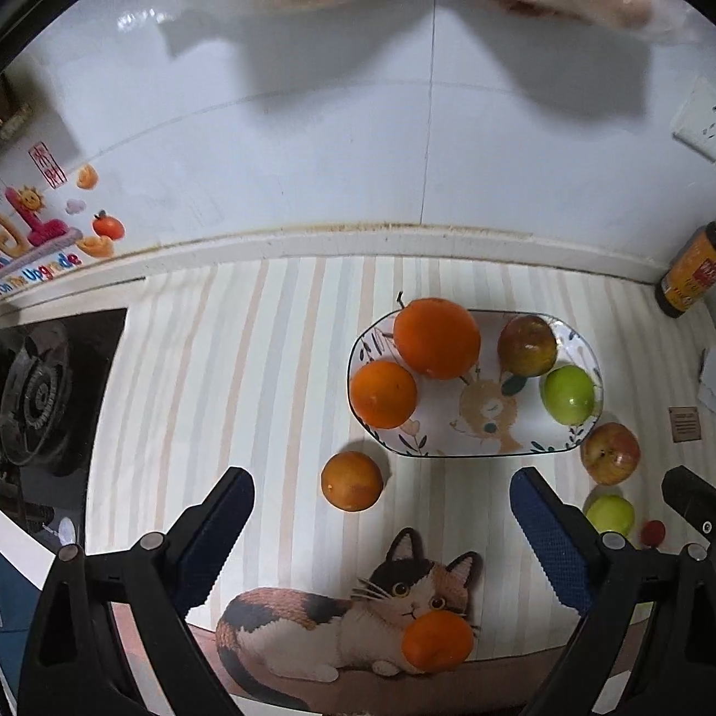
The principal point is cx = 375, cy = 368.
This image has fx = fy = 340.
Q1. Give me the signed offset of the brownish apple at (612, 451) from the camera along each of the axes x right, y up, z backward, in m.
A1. [0.222, -0.074, -0.262]

